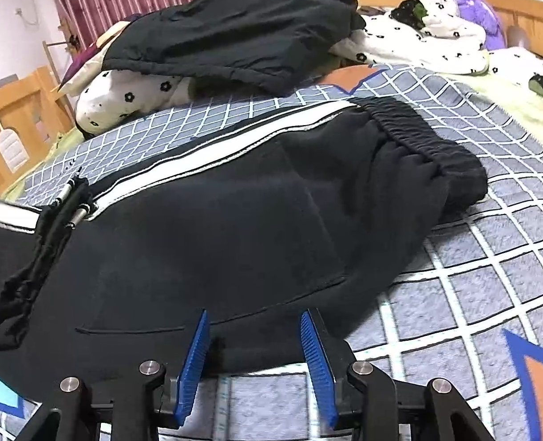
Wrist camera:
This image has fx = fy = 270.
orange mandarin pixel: No orange mandarin in this image.
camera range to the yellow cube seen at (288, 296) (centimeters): No yellow cube in view.
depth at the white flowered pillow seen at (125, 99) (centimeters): 55
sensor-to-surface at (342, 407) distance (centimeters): 6
